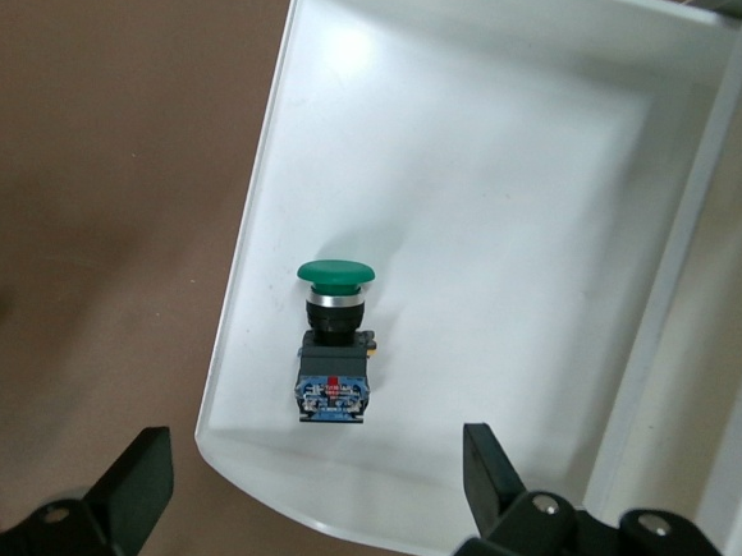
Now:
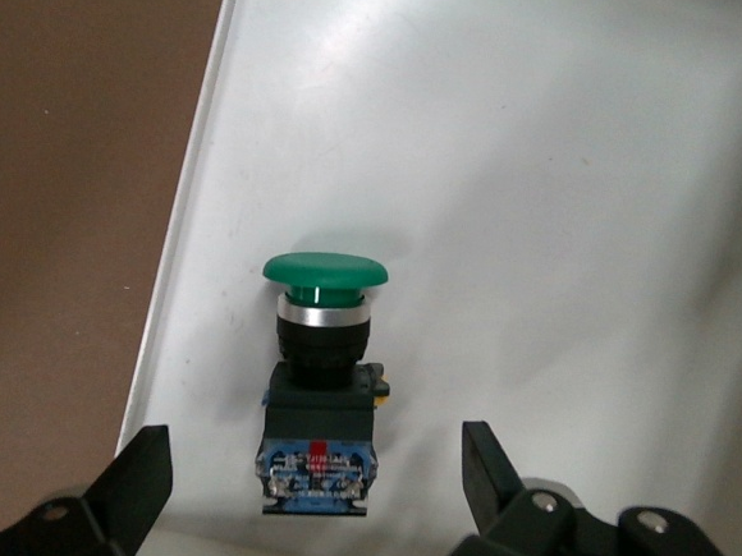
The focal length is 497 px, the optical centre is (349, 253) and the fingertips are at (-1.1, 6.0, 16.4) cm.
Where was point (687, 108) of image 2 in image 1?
[579, 157]
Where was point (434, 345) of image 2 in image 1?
[409, 314]
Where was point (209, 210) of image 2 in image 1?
[260, 233]
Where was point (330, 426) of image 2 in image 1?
[340, 368]
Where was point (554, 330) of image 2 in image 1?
[488, 305]
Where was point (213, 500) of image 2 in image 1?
[267, 416]
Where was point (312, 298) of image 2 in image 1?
[327, 290]
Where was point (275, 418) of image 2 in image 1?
[306, 363]
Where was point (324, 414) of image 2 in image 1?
[336, 360]
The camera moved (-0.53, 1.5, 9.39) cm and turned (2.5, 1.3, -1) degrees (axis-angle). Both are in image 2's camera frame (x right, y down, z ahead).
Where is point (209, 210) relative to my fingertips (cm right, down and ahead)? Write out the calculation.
In image 1: (260, 233)
Lens distortion: small
Without the rotation = (260, 233) rotated by (-2.5, -1.3, 1) degrees = (249, 253)
Parallax in y = 253 - 210 = 43 px
Pixels from centre = 253 - 253 = 0 px
Depth = (focal length · move down - pixels from centre · move ahead) / parallax = (497 · 1.5 - 0 · 9.39) / 43 = (745.5 - 0) / 43 = 745.5 / 43 = 17.3 cm
Right of the camera = (x - centre x) · depth / focal length = (209 - 349) · 17.3 / 497 = -4.9 cm
Down from the camera = (y - centre y) · depth / focal length = (210 - 253) · 17.3 / 497 = -1.5 cm
From the fingertips = (right, down, depth) - fingertips = (-4.9, -1.5, 17.3) - (-1.1, 6.0, 16.4) = (-3.8, -7.5, 0.9) cm
Would the fingertips close on that exact spot? no
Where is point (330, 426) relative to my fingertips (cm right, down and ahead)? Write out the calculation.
In image 1: (340, 368)
Lens distortion: small
Without the rotation = (340, 368) rotated by (-2.5, -1.3, 1) degrees = (326, 391)
Parallax in y = 391 - 426 = -35 px
Pixels from centre = 391 - 253 = 138 px
Depth = (focal length · move down - pixels from centre · move ahead) / parallax = (497 · 1.5 - 138 · 9.39) / (-35) = (745.5 - 1295.82) / (-35) = -550.32 / (-35) = 15.7 cm
Right of the camera = (x - centre x) · depth / focal length = (330 - 349) · 15.7 / 497 = -0.6 cm
Down from the camera = (y - centre y) · depth / focal length = (426 - 253) · 15.7 / 497 = 5.5 cm
From the fingertips = (right, down, depth) - fingertips = (-0.6, 5.5, 15.7) - (-1.1, 6.0, 16.4) = (0.5, -0.5, -0.7) cm
Would the fingertips close on that exact spot? yes
